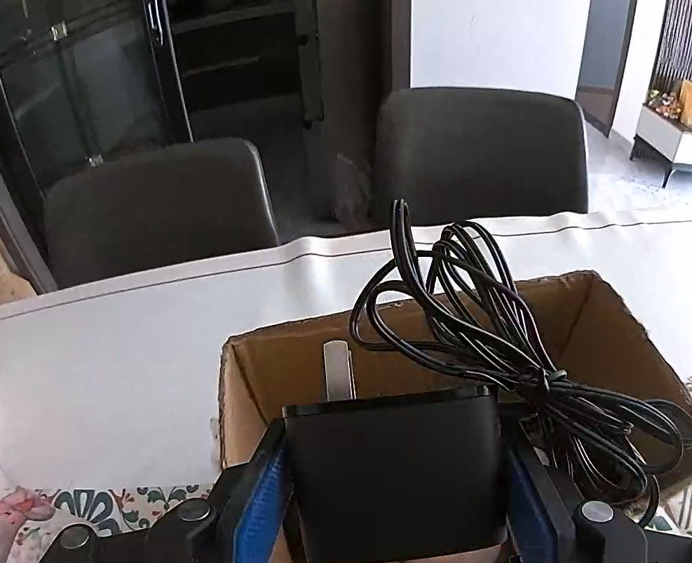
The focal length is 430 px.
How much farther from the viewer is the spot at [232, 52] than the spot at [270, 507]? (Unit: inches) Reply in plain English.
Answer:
About 103.3 inches further away.
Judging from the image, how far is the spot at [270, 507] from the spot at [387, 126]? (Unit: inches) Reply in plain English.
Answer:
Straight line: 26.1 inches.
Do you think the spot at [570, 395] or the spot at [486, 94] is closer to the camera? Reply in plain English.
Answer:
Looks like the spot at [570, 395].
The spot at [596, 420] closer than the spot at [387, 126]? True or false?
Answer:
true
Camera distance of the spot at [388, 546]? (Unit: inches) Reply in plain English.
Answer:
Approximately 3.5 inches.
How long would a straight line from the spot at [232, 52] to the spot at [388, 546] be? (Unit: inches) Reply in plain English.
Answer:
Somewhere around 127.5 inches.
